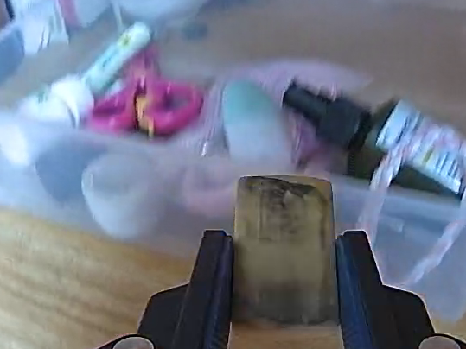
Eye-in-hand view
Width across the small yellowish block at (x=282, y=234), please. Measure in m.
I'd estimate 0.022 m.
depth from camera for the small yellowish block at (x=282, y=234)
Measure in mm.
Estimated at 116 mm.
